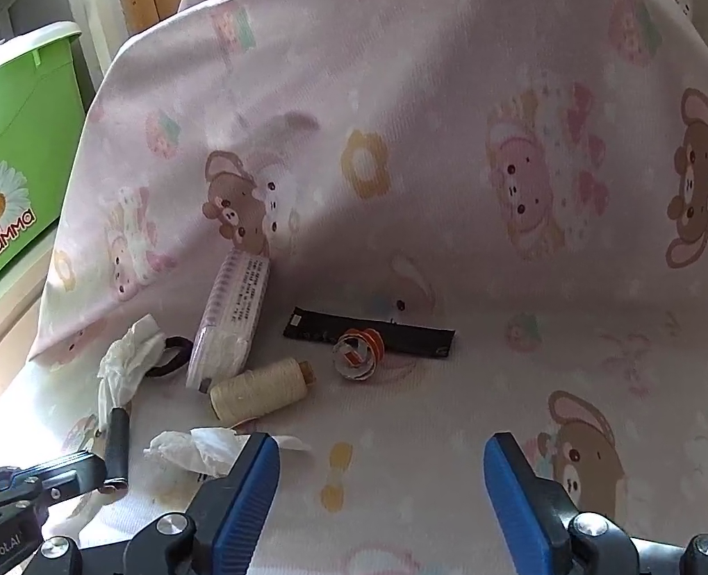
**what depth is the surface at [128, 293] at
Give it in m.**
0.267 meters

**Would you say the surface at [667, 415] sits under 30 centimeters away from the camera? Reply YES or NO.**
YES

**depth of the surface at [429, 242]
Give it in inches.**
8.9 inches

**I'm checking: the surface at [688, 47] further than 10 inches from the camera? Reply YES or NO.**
NO

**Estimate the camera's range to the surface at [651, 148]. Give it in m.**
0.162 meters

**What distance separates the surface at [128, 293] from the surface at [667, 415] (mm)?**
332 millimeters

